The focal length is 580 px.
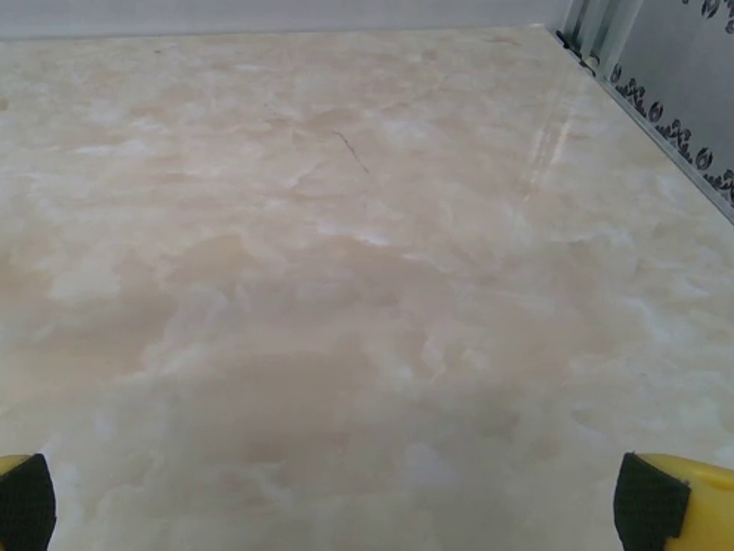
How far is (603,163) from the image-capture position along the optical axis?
1.059 ft

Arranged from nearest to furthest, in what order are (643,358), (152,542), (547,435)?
(152,542) → (547,435) → (643,358)

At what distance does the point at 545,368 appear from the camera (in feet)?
0.735

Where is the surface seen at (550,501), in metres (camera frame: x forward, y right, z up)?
(0.188, 0.058, -0.072)

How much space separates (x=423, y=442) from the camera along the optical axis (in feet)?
0.648

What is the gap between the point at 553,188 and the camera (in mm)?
303

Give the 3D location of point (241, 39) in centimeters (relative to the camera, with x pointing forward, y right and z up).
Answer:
(38.8, -8.6, 16.1)

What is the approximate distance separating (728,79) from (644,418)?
0.882 ft

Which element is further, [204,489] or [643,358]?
[643,358]

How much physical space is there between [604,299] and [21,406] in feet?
0.752

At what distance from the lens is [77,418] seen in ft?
0.624

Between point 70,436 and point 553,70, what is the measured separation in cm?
36.1

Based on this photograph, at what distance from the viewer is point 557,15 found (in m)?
0.469

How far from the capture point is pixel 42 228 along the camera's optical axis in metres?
0.249

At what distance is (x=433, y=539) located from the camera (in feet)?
0.577

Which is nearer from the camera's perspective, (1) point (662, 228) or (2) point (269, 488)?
(2) point (269, 488)

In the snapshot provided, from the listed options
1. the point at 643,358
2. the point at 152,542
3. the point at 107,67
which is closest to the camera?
the point at 152,542

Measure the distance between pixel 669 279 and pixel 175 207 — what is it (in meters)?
0.226

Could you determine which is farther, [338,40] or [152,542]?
[338,40]

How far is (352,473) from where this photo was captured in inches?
7.38

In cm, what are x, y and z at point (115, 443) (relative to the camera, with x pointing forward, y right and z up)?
(18.6, -8.2, -5.5)

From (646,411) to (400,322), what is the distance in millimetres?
94

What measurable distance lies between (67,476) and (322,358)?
93mm
